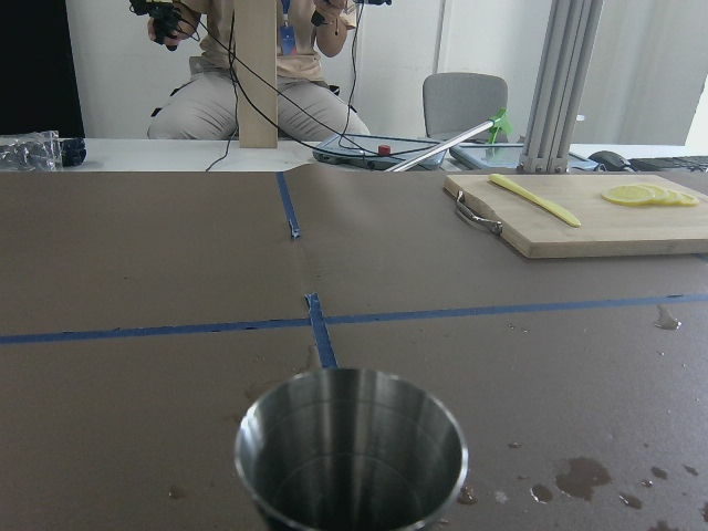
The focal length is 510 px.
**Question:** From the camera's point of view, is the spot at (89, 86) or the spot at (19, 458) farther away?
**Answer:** The spot at (89, 86).

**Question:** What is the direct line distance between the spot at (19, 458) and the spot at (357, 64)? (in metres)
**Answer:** 2.54 meters.

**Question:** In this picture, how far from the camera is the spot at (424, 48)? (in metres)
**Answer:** 2.57 meters.

